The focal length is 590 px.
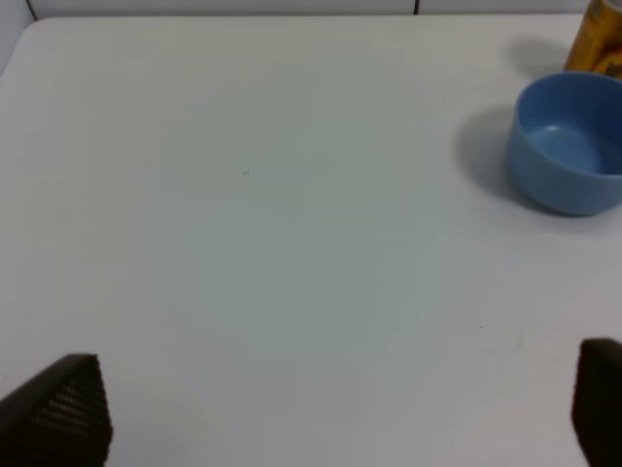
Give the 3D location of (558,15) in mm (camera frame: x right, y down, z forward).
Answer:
(249, -228, 613)

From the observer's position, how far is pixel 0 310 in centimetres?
38.5

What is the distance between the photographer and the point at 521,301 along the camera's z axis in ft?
1.29

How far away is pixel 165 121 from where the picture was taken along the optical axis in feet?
1.66

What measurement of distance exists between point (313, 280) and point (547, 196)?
177mm

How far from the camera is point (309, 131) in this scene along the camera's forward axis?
49.8 cm

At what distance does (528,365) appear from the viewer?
363 mm

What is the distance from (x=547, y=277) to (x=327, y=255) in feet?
0.50

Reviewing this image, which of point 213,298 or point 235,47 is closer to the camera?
point 213,298

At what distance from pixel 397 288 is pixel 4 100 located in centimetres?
37.9

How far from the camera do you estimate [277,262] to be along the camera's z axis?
41.1 centimetres

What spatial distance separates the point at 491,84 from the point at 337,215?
0.21 metres

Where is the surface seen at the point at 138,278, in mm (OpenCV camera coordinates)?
(-121, 28, 402)

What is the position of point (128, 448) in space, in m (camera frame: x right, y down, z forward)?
(-0.104, 0.117, 0.329)

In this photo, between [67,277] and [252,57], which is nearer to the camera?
[67,277]

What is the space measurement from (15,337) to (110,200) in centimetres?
12.1

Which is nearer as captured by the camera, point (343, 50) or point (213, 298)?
point (213, 298)

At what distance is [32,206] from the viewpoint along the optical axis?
441mm

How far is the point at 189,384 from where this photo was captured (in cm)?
35.4

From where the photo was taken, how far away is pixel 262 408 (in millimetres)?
345

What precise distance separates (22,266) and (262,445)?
210 mm
